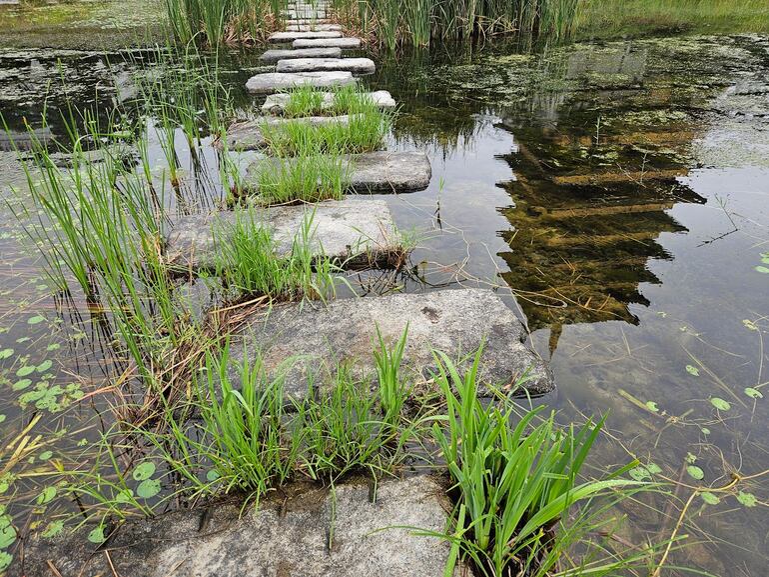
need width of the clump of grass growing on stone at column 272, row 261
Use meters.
approx. 0.34 m
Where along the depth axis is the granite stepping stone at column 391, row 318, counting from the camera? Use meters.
approx. 1.63 m
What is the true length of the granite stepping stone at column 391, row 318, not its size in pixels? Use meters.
approx. 0.76 m
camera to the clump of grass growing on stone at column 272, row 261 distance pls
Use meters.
approx. 1.75 m
